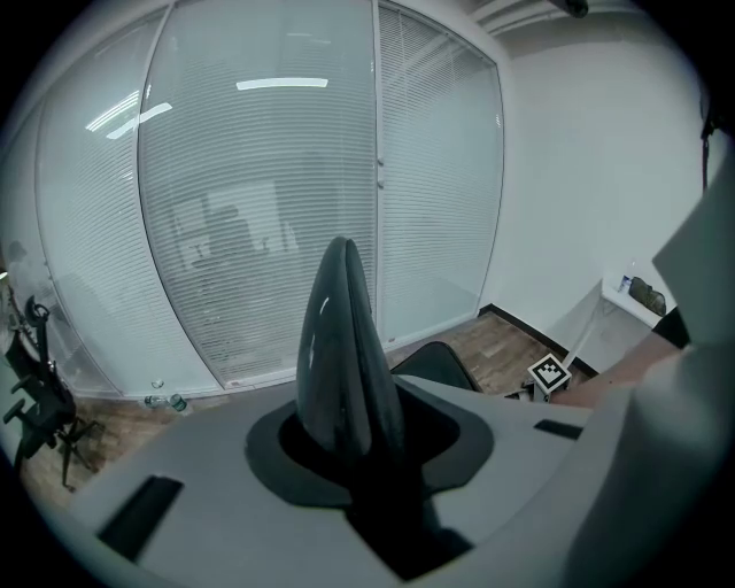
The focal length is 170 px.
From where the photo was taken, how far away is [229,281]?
705 mm

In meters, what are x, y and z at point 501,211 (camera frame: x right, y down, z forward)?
(1.138, -0.699, 1.189)

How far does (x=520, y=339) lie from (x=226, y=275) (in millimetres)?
2288

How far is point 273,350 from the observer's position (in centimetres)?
94.9

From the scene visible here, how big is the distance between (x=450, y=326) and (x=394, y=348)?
0.61 m

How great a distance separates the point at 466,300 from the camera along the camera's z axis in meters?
1.47

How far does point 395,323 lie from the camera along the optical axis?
1218mm

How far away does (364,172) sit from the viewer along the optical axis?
73.8 cm

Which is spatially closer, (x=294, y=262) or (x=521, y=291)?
(x=294, y=262)

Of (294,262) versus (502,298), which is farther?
(502,298)

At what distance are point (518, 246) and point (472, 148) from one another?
2.989 feet

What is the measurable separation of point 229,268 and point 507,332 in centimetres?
219.0

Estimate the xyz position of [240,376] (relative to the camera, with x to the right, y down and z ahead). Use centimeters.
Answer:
(-83.3, 54.2, 92.0)

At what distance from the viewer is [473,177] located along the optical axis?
0.95 metres

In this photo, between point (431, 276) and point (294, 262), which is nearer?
point (294, 262)

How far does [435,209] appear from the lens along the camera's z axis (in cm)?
95.3

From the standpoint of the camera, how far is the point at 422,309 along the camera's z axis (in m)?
1.27
